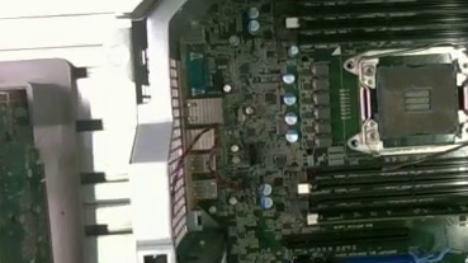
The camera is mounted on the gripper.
* **the square CPU socket width, estimated:** 5.8 cm
* **estimated depth of the motherboard at <402, 130>:** 36.0 cm
* **the square CPU socket depth value:** 36.0 cm
* **distance from the square CPU socket at <416, 95> to the motherboard at <402, 130>:** 2.7 cm
